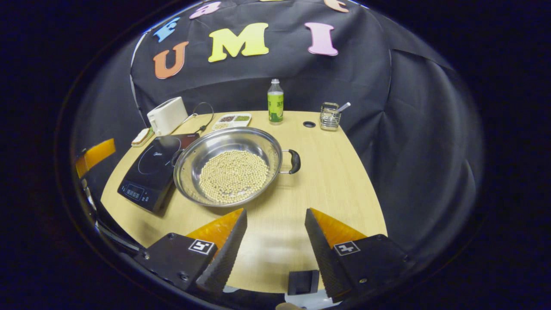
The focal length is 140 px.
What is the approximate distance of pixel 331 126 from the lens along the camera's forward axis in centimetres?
51.8

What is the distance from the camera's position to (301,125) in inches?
22.54

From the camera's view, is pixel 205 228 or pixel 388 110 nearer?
pixel 205 228

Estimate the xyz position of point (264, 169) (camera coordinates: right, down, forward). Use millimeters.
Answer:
(-32, 34, 359)

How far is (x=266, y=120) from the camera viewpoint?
2.005ft

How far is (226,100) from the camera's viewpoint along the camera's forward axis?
0.739 metres

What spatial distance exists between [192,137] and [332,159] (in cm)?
48.1

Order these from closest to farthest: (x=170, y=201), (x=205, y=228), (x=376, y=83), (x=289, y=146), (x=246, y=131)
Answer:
(x=205, y=228) → (x=170, y=201) → (x=246, y=131) → (x=289, y=146) → (x=376, y=83)

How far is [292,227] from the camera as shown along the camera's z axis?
9.78 inches

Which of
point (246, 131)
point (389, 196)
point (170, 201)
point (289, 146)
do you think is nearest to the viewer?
point (170, 201)

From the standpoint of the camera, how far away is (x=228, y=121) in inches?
22.70

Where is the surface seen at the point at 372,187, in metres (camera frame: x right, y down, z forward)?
(0.264, 0.091, 0.308)

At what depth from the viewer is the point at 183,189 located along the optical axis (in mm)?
242

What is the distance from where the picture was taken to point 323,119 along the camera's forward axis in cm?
51.4

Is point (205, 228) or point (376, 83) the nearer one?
point (205, 228)

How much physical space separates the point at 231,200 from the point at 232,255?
0.222 metres

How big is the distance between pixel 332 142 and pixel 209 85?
77.2cm

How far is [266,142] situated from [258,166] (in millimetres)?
75

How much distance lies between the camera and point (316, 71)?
593 mm

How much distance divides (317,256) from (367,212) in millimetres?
256

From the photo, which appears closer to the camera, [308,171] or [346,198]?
[346,198]

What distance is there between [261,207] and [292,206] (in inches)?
2.75

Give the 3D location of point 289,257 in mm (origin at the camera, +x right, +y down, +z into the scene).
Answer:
(23, 212, 197)
